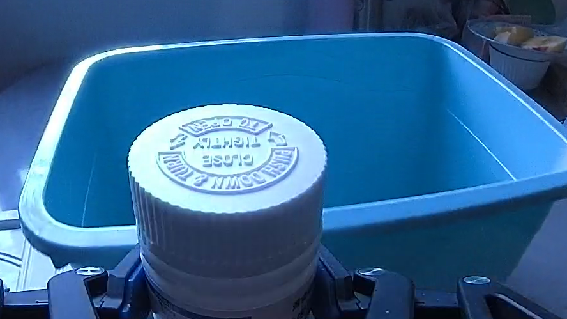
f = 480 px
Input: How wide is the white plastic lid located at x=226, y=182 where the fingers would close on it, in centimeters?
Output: Around 4.0 cm
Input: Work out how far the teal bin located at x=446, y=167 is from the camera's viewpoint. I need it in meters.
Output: Around 0.388 m
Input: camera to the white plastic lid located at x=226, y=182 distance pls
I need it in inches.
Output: Around 3.8 in
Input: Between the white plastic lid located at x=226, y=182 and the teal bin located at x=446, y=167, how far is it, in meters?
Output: Around 0.342 m
